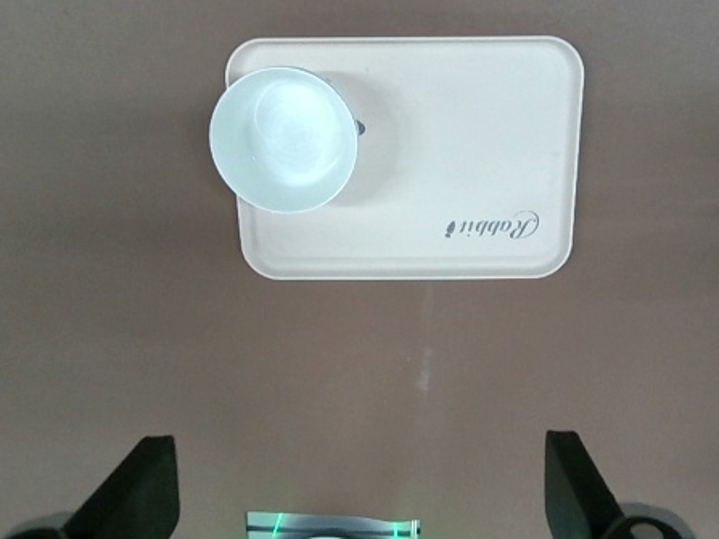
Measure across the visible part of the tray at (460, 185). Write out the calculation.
Real size ≈ 22.0 cm
Edge pixels: (404, 39), (404, 279)
Size in pixels = 279 - 39 = 240 px
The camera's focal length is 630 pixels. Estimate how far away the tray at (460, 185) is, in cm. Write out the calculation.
Depth = focal length * real size / size in pixels = 630 * 22.0 / 240 = 57.8 cm
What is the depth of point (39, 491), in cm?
68.1
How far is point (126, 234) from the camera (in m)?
0.589
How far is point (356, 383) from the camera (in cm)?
63.5
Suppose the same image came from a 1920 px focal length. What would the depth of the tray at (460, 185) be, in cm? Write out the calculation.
Depth = focal length * real size / size in pixels = 1920 * 22.0 / 240 = 176.0 cm
